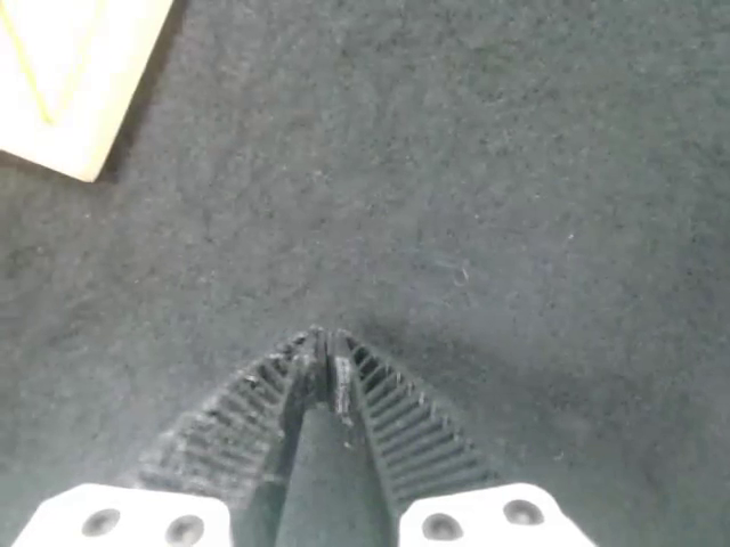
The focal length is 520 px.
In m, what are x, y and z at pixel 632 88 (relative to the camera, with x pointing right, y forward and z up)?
(0.075, 0.142, 0.048)

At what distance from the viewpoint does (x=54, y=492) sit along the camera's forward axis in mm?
132

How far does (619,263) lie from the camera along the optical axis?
5.47 inches

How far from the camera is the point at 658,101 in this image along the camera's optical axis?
0.464 ft

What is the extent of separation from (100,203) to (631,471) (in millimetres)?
156

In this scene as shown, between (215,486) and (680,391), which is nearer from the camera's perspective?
(215,486)

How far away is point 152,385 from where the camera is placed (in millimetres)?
134

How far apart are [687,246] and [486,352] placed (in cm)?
6.1

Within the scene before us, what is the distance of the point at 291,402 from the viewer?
0.336 feet

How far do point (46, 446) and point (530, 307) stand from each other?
0.427 ft

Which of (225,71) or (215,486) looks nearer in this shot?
(215,486)

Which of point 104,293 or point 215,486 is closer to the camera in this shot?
point 215,486

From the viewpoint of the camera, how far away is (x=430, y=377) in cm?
13.6

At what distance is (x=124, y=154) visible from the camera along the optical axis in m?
0.138

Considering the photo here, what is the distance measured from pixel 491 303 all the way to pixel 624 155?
0.178 feet

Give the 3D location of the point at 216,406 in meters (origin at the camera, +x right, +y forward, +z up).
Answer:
(-0.027, 0.097, -0.026)

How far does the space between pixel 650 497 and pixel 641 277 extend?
0.057 meters

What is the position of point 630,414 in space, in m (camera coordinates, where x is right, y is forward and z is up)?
(0.071, 0.137, -0.039)

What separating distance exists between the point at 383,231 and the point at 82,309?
0.266ft

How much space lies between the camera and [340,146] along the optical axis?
0.457 ft

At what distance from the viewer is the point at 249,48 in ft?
0.461
